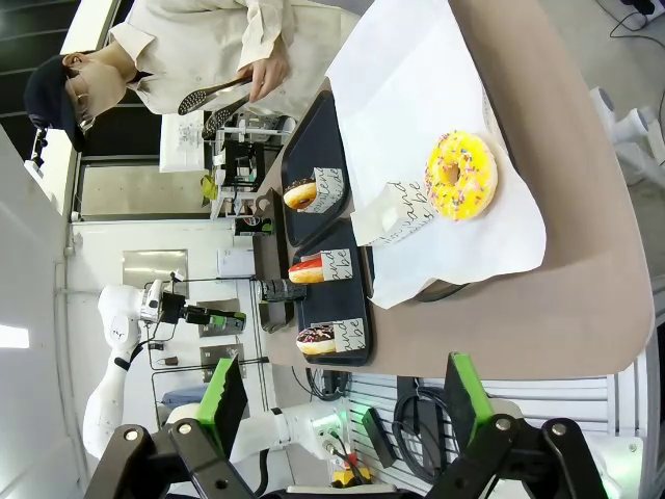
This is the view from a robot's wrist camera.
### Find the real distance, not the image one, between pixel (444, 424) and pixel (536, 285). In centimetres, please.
44.5

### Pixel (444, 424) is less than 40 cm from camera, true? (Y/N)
N

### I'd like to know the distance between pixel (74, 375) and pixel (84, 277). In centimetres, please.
104.0

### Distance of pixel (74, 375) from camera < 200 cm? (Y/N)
N

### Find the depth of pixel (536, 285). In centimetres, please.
32.3

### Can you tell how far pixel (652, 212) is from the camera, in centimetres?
76.3

